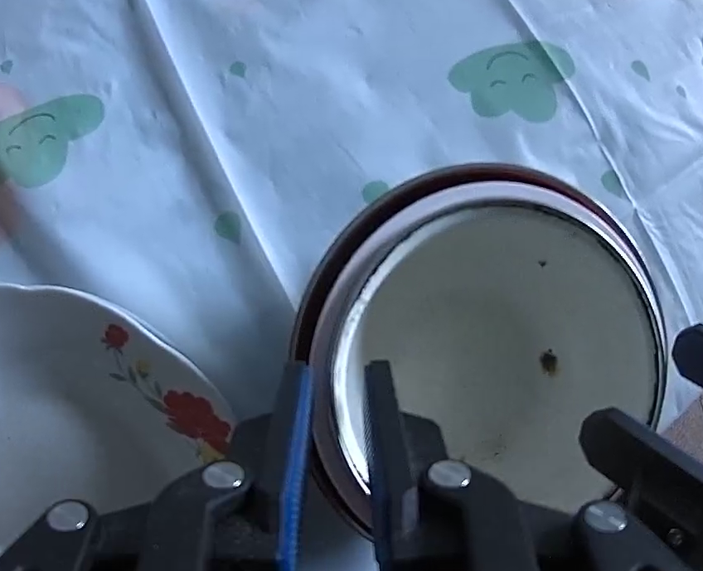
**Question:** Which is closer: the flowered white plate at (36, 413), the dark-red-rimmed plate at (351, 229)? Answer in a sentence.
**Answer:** The nearer to the camera, of the flowered white plate at (36, 413) and the dark-red-rimmed plate at (351, 229), is the dark-red-rimmed plate.

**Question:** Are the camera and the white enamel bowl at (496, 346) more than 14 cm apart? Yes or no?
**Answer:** yes

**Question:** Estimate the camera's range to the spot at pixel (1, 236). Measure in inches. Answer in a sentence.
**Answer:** From the viewpoint of this photo, the spot at pixel (1, 236) is 7.5 in away.

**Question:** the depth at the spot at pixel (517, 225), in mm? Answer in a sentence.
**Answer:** In camera coordinates, the spot at pixel (517, 225) has a depth of 152 mm.

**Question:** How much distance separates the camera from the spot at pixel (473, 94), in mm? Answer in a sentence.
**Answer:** The z-distance from the camera to the spot at pixel (473, 94) is 217 mm.

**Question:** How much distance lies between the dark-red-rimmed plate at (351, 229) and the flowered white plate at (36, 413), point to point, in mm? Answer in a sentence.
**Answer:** From the dark-red-rimmed plate at (351, 229) to the flowered white plate at (36, 413) it is 147 mm.

